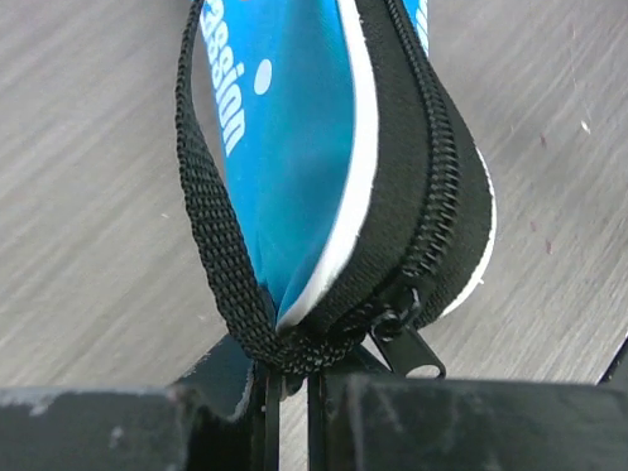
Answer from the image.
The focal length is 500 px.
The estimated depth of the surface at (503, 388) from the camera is 3.4cm.
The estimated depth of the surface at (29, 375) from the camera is 24.5cm.
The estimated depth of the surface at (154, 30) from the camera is 31.2cm.
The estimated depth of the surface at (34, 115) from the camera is 28.5cm.
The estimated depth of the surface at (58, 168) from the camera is 27.8cm.
